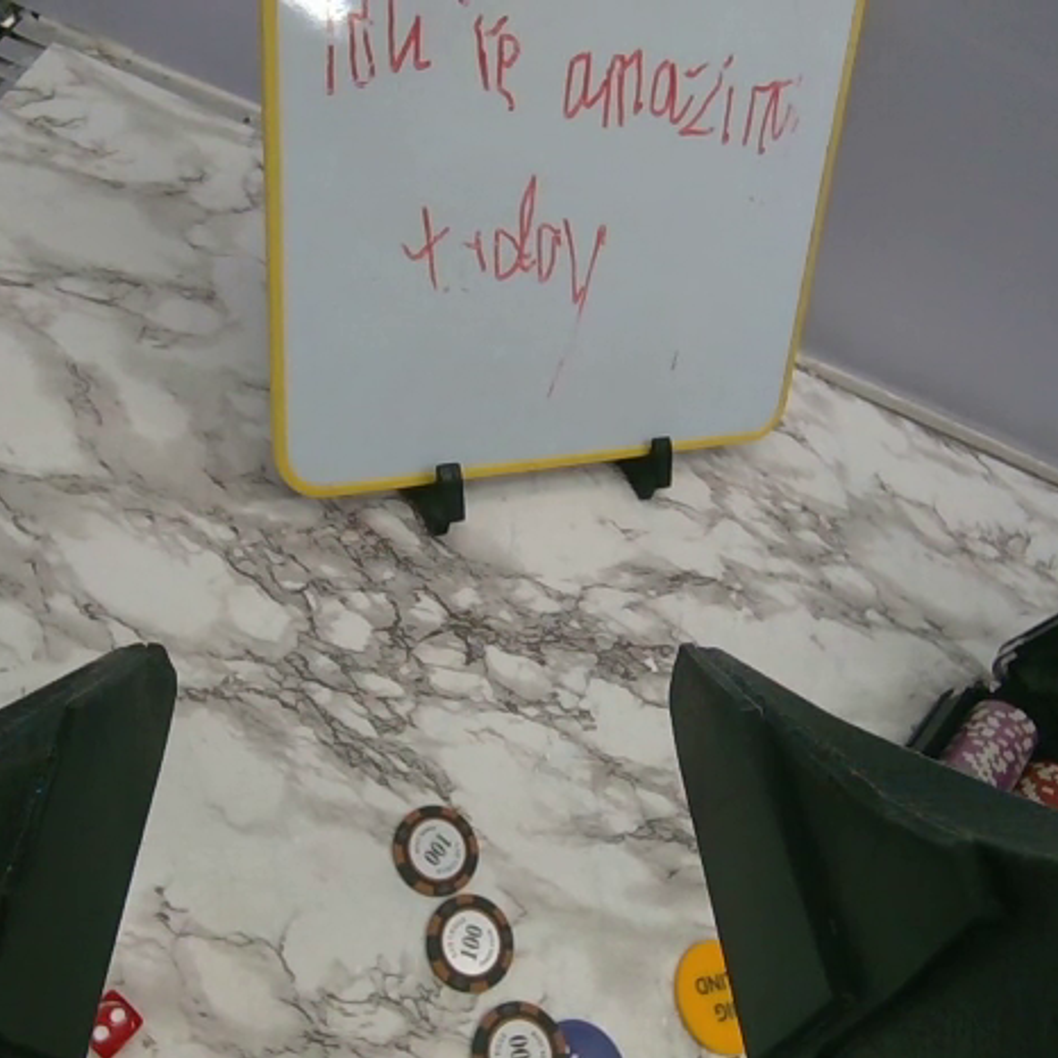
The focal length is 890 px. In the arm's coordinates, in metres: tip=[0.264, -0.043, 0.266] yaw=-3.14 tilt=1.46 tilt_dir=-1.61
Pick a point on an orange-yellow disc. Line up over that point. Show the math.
Orange-yellow disc: at (702, 981)
Spot straight below the gripper: (214, 937)
Gap right in the image ≈ 0.224 m
Gap up in the image ≈ -0.005 m
Image right, in the arm's axes = (cos(yaw), sin(yaw)) = (cos(-3.14), sin(-3.14)) = (-1.000, -0.002)
Image up, in the arm's axes = (-sin(yaw), cos(yaw)) = (0.002, -1.000)
Move = gap right · image right + gap up · image up = 0.224 · (-1.000, -0.002) + (-0.005) · (0.002, -1.000) = (-0.224, 0.005) m
Goal = tip + move = (0.264, -0.043) + (-0.224, 0.005) = (0.040, -0.038) m
Distance to move = √((-0.224)² + 0.005²) = 0.224 m
Lined up already (within 0.02 m)? 0.224 ≥ 0.02, so no
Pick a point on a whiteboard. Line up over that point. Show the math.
Whiteboard: at (546, 210)
Spot straight below the gripper: (214, 937)
Gap right in the image ≈ 0.098 m
Gap up in the image ≈ 0.328 m
Image right, in the arm's axes = (cos(yaw), sin(yaw)) = (cos(-3.14), sin(-3.14)) = (-1.000, -0.002)
Image up, in the arm's axes = (-sin(yaw), cos(yaw)) = (0.002, -1.000)
Move = gap right · image right + gap up · image up = 0.098 · (-1.000, -0.002) + 0.328 · (0.002, -1.000) = (-0.097, -0.328) m
Goal = tip + move = (0.264, -0.043) + (-0.097, -0.328) = (0.167, -0.371) m
Distance to move = √((-0.097)² + (-0.328)²) = 0.342 m
Lined up already (within 0.02 m)? 0.342 ≥ 0.02, so no
